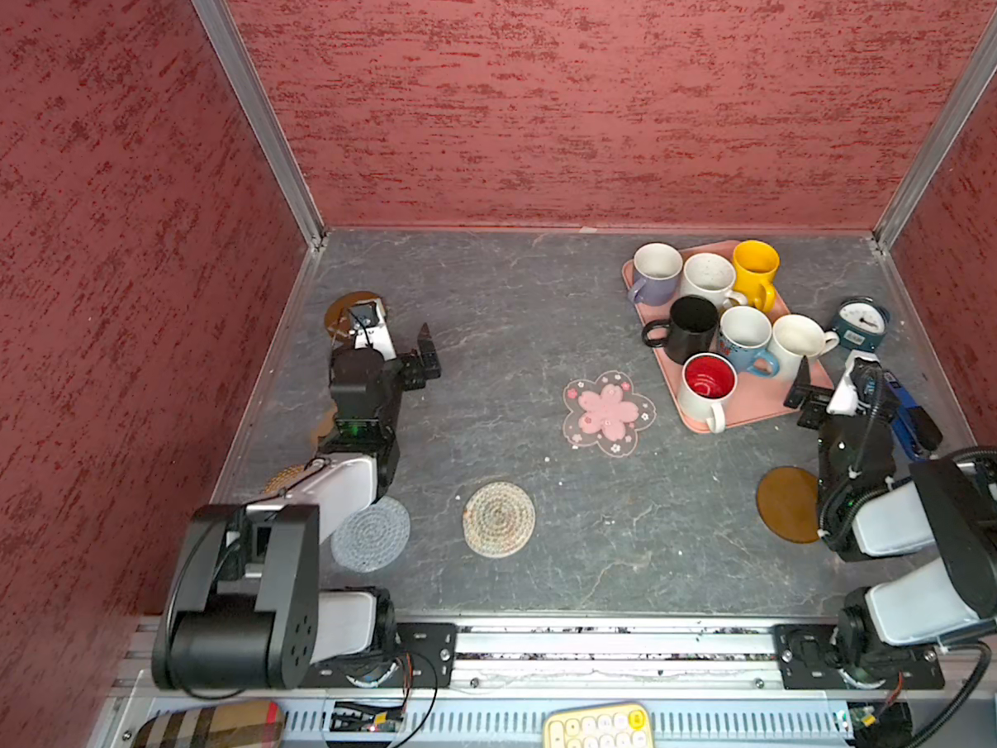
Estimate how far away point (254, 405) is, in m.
1.04
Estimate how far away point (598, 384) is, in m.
1.01
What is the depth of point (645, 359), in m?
1.05
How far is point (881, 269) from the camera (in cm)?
122.0
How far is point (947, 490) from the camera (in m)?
0.50
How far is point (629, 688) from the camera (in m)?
0.75
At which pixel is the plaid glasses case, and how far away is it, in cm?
(186, 738), 68.0 cm
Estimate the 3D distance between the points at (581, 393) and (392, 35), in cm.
65.0
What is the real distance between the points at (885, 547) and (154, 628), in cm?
92.6
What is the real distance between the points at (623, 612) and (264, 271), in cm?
84.6
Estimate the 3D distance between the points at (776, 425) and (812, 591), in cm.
24.6
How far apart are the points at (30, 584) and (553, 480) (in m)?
0.61
